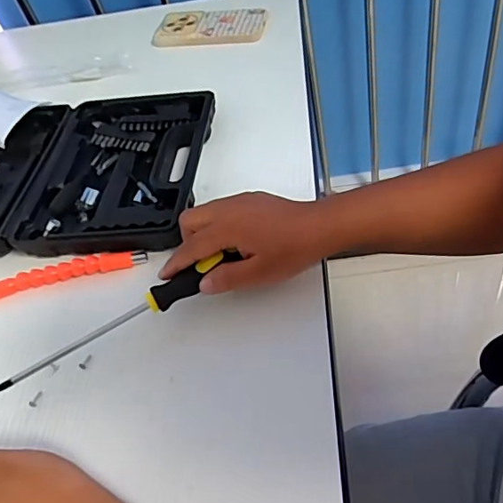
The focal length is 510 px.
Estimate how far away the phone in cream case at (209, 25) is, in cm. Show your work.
Endpoints: (154, 31), (266, 26)
Physical size ~ 15.9 cm
Size in the image = sqrt((266 - 154)**2 + (31 - 26)**2) = 112 px
Depth = focal length * physical size / size in the image = 510 * 15.9 / 112 = 72.4 cm
